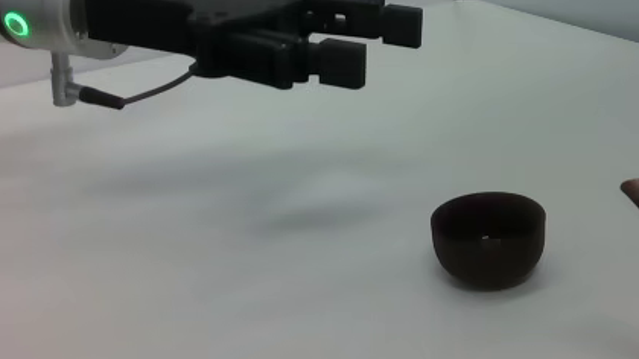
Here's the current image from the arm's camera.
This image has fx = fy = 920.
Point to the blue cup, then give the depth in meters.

can't see any blue cup

